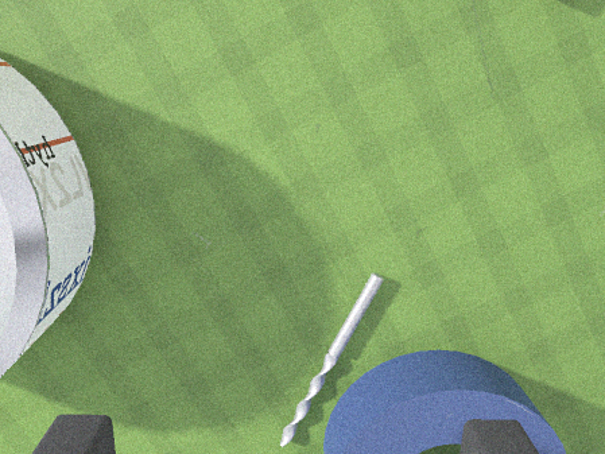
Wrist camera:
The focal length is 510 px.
Which one is more in the foreground, the spot at (201,74) or the spot at (194,372)?
(a) the spot at (194,372)
(b) the spot at (201,74)
b
What's the as-the-crow-flies distance from the spot at (464,112) to the spot at (298,306)?
(a) 12.2 centimeters
(b) 6.6 centimeters
(c) 22.5 centimeters
b
What's the camera depth reading for the spot at (298,306)?
(a) 13.9 centimeters
(b) 26.3 centimeters
(c) 7.3 centimeters
a
Judging from the image, how far is the spot at (439,322) from the spot at (194,372)?
(a) 11.7 centimeters
(b) 4.2 centimeters
(c) 7.0 centimeters
(d) 2.5 centimeters
c
What's the as-the-crow-flies distance from the spot at (380,298) to the spot at (201,74)?
(a) 7.4 centimeters
(b) 4.4 centimeters
a
Report the depth value at the spot at (379,418).
(a) 26.0 centimeters
(b) 12.7 centimeters
b
What distance separates the spot at (464,112) from the camera?
(a) 12.6 centimeters
(b) 6.6 centimeters
a
